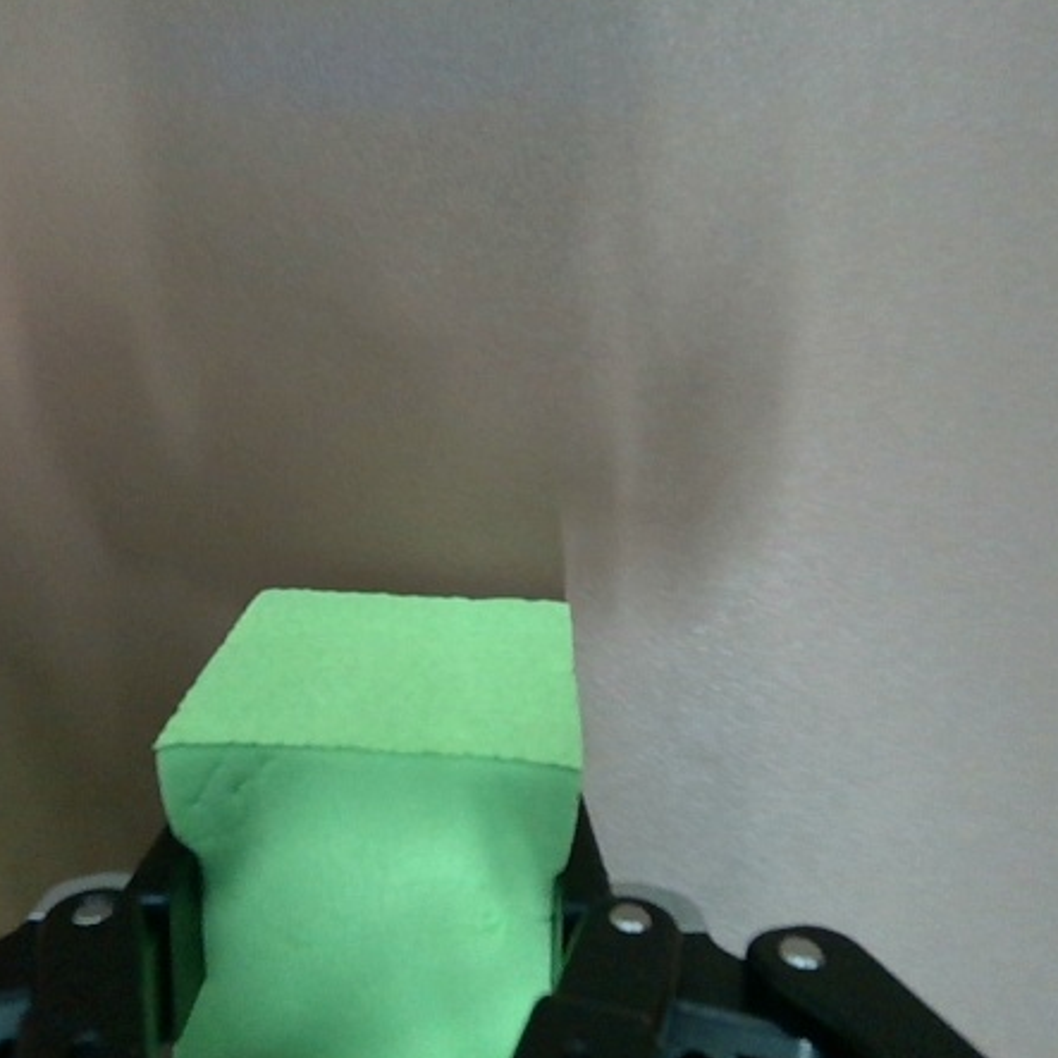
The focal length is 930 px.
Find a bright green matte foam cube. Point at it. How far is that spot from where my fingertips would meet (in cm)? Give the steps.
Where the fingertips would meet: at (386, 864), depth ≈ 16.4 cm
Bright green matte foam cube: at (371, 755), depth ≈ 12.7 cm
Ahead = object depth − fingertip depth = 12.7 − 16.4 = -3.7 cm
Right of the fingertips ≈ 0.0 cm
Down from the fingertips ≈ -2.9 cm
Straight-line distance = √(ahead² + right² + down²) = √((-3.7)² + 0.0² + (-2.9)²) = 4.7 cm
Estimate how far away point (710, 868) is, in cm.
19.7
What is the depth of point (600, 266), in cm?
16.6
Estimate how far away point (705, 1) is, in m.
0.15
